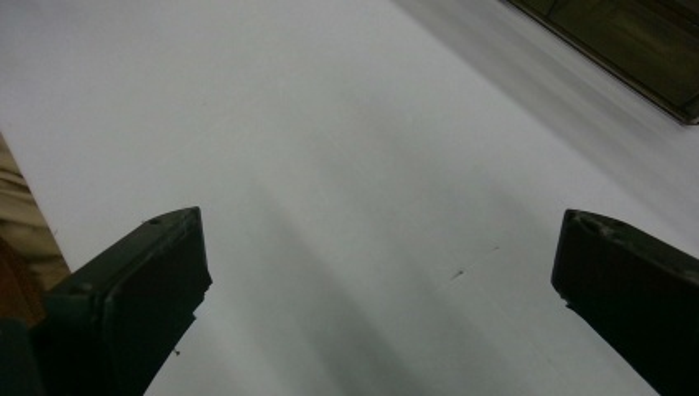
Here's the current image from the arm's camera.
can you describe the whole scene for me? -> a dark gripper with two open fingers is over a mostly bare white surface with soft shadows and a few small dark marks. part of a dark, brownish-green boxy object shows in the top right corner. along the left edge there's some tan and brown stuff past the edge of the surface.
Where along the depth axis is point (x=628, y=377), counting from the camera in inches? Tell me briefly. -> Roughly 5 in from the viewpoint.
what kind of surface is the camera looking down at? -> a plain white, flat surface
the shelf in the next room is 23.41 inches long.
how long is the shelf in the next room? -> 23.41 inches
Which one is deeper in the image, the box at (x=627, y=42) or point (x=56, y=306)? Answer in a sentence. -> The box at (x=627, y=42) is farther.
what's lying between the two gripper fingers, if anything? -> just white surface with a few dark marks
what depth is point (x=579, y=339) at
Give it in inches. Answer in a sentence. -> I'd estimate 5 in.
